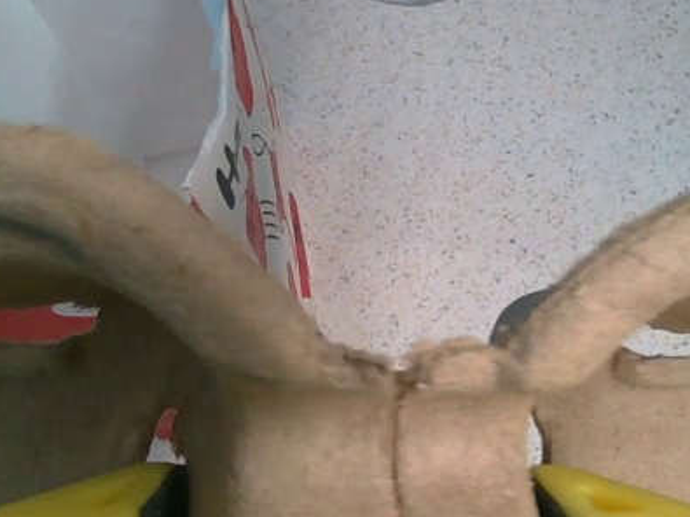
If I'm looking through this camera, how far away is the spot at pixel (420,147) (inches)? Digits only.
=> 18.8
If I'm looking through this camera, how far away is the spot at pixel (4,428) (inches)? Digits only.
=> 3.9
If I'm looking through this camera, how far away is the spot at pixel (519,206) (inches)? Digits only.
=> 17.6
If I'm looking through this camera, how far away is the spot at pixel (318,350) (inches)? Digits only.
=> 2.5
